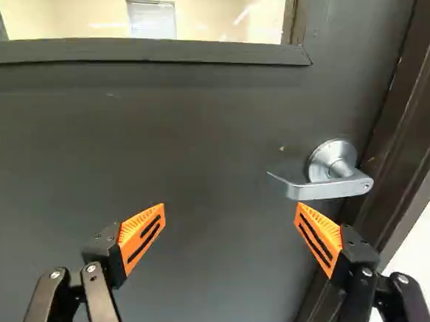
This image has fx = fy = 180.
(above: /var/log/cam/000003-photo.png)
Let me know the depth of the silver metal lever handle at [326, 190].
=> approx. 22.2 cm
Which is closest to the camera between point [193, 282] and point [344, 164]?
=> point [344, 164]
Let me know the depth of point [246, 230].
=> approx. 32.9 cm
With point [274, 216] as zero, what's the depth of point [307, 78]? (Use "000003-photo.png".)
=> approx. -9.6 cm
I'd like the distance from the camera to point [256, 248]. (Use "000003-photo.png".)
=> approx. 35.4 cm
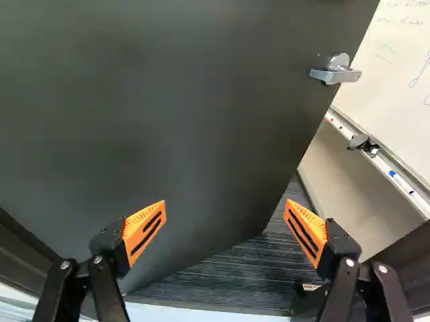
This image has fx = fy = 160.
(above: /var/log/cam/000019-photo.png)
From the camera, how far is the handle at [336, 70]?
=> approx. 40.8 cm
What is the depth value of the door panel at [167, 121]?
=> approx. 33.9 cm
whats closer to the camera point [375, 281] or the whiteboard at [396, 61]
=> point [375, 281]
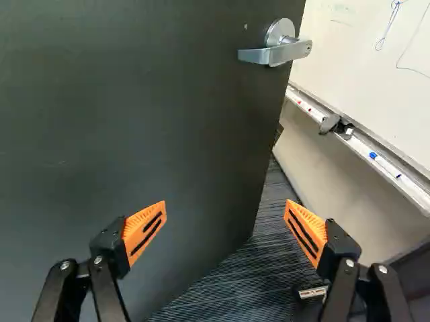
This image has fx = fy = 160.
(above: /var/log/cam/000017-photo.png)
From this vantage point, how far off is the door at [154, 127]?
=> approx. 26.9 cm
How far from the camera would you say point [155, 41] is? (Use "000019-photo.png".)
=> approx. 24.8 cm
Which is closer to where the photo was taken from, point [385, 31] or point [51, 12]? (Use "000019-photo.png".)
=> point [51, 12]
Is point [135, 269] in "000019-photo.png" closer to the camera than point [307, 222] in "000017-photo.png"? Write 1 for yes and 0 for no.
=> 0
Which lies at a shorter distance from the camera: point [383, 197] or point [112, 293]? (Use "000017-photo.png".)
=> point [112, 293]
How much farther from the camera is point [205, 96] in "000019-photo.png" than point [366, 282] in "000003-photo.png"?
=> 24.8 cm
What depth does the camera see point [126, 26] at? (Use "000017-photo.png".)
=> approx. 18.1 cm
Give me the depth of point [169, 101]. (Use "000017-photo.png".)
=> approx. 25.9 cm
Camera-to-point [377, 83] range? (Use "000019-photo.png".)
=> approx. 79.2 cm
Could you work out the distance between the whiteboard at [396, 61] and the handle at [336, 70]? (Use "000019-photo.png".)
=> approx. 62.4 cm
